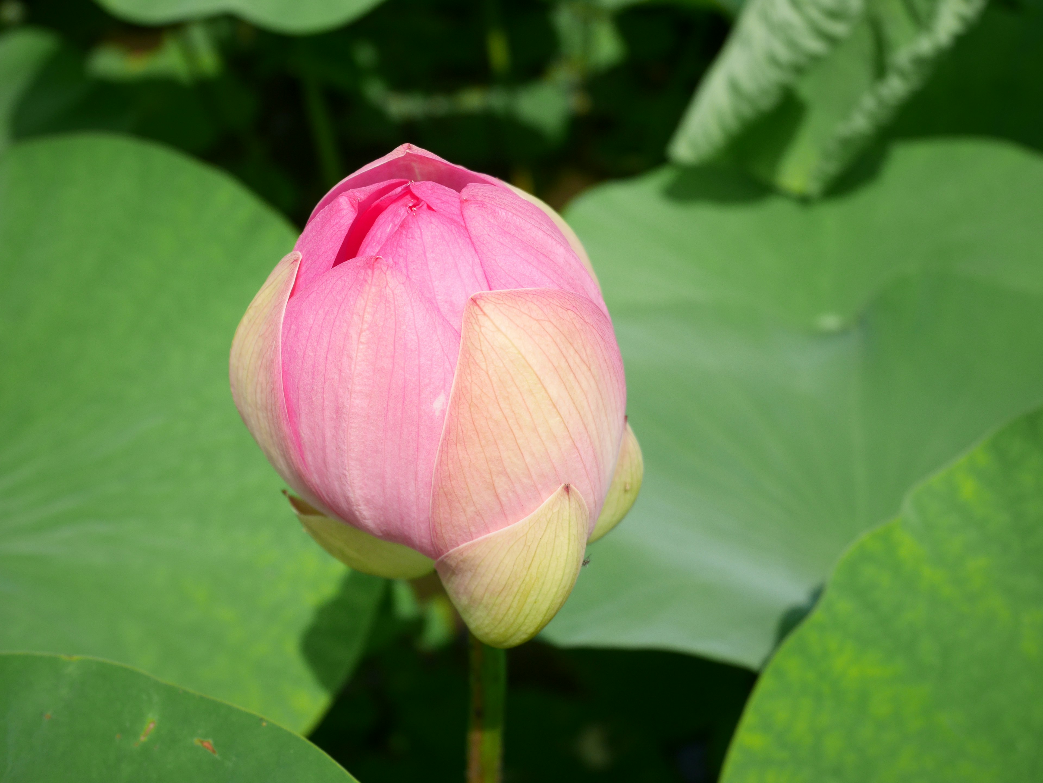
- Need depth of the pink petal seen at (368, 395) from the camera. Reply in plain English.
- 24.5cm from the camera.
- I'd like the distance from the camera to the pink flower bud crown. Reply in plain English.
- Depth: 24.6cm.
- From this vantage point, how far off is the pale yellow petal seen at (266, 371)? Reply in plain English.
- Depth: 25.7cm.
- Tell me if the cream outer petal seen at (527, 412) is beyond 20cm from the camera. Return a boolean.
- true
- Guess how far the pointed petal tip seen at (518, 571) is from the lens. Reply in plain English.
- I'd say 25.3cm.
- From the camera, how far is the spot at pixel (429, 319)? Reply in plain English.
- Depth: 24.6cm.
